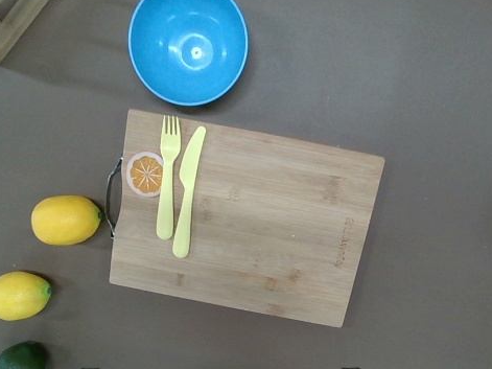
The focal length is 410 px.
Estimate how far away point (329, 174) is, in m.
0.513
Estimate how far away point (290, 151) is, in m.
0.509
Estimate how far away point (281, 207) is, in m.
0.525
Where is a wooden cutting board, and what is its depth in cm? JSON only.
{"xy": [248, 229], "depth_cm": 53.4}
